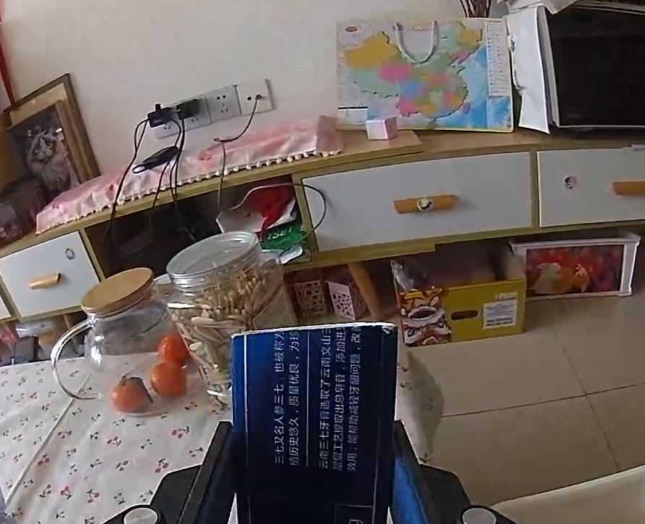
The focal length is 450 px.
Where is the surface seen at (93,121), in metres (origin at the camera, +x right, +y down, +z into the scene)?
(-0.669, -0.439, 1.166)

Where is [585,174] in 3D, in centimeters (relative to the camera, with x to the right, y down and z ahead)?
(55.3, -20.3, 82.3)

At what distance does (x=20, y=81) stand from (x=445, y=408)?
1.50 metres

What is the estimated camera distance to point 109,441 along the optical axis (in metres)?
0.40

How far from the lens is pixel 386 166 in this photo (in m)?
0.88

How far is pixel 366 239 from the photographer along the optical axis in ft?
3.11

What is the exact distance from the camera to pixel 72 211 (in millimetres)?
1032

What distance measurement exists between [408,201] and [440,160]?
0.11 metres

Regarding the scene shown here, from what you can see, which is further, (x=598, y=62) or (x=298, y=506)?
(x=598, y=62)

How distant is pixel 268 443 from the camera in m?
0.10

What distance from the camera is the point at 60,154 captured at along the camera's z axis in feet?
3.91

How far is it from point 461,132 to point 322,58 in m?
0.39

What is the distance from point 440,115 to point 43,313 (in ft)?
3.89

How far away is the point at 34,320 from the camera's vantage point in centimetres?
114.7

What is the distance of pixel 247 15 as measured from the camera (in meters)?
1.02

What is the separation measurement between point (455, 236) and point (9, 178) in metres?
1.32

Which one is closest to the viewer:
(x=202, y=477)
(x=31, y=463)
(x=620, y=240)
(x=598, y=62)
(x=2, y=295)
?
(x=202, y=477)

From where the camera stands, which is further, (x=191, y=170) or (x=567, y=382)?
(x=191, y=170)

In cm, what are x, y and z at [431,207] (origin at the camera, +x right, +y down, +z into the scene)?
(22.2, -11.6, 90.0)

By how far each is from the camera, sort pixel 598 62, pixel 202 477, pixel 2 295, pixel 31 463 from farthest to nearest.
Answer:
pixel 2 295
pixel 598 62
pixel 31 463
pixel 202 477

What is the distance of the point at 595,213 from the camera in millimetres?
857

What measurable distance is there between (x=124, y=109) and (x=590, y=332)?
132.9 centimetres
